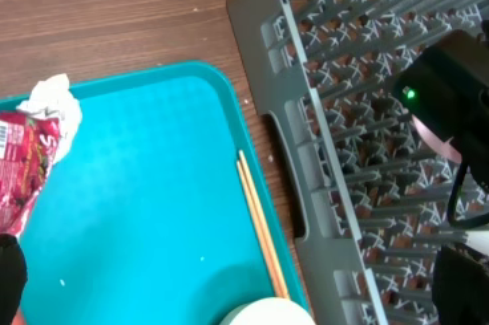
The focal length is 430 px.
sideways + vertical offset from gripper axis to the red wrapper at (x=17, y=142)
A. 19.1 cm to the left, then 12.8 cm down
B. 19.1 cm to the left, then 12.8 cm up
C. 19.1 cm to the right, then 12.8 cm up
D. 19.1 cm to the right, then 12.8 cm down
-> A
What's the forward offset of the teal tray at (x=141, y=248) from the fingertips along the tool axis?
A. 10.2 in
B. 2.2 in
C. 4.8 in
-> A
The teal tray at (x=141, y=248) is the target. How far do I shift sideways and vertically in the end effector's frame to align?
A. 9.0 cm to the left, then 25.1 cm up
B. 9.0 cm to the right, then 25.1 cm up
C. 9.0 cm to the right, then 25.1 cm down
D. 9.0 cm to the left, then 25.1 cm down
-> D
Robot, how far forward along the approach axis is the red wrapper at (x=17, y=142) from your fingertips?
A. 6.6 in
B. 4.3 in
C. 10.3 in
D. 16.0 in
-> C
